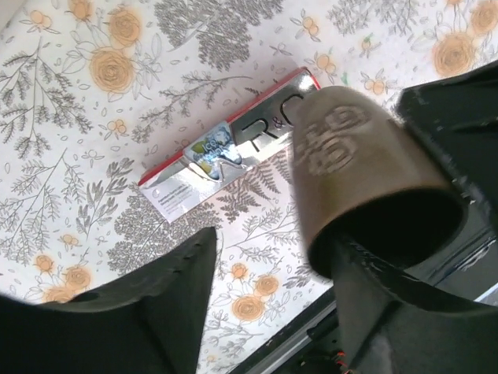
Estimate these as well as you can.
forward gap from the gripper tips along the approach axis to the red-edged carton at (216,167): 13 centimetres.
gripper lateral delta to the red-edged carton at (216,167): Left: 5 centimetres.
